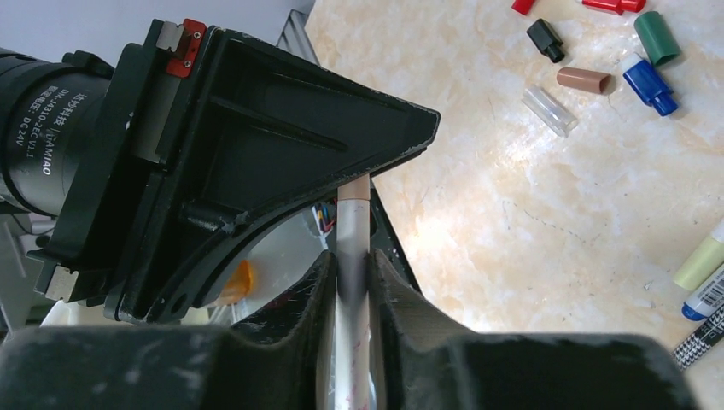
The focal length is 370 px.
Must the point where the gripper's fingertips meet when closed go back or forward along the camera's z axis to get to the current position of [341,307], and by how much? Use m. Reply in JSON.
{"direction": "back", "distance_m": 0.022}

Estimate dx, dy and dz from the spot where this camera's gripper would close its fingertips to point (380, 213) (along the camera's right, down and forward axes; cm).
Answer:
(2.5, -1.3, 27.7)

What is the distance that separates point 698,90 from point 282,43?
0.57 meters

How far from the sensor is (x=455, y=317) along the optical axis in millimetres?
338

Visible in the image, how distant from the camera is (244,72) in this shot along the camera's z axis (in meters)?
0.13

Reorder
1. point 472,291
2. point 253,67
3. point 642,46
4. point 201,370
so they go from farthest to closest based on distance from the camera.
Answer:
point 472,291
point 642,46
point 253,67
point 201,370

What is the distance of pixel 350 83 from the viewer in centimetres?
13.1

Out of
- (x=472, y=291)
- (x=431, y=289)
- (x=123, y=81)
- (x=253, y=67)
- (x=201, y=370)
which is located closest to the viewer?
(x=201, y=370)

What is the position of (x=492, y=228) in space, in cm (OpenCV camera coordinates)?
(10.8, 1.7, 30.7)

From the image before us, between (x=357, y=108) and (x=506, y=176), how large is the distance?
0.20 m

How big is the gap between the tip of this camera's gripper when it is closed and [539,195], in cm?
18.8

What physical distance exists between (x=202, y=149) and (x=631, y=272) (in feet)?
0.82

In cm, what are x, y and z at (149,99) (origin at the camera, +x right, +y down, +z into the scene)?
(-6.7, -3.4, 11.6)

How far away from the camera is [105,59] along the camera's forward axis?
56.0 centimetres

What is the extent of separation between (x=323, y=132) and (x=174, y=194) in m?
0.05

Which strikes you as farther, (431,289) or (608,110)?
(431,289)

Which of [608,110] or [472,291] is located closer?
[608,110]

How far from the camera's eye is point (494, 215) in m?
0.30

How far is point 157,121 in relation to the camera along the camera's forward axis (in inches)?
4.60

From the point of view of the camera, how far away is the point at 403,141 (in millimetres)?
134

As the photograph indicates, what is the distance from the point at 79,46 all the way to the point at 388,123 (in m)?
0.62

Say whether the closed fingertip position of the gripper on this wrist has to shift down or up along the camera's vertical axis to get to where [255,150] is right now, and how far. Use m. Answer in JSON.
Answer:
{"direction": "up", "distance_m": 0.041}

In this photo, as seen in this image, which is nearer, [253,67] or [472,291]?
[253,67]

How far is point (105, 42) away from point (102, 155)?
57.7 centimetres

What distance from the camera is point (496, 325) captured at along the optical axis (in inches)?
11.97

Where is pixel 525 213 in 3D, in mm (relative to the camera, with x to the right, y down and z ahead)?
(126, 5, 283)

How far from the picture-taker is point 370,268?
123 mm
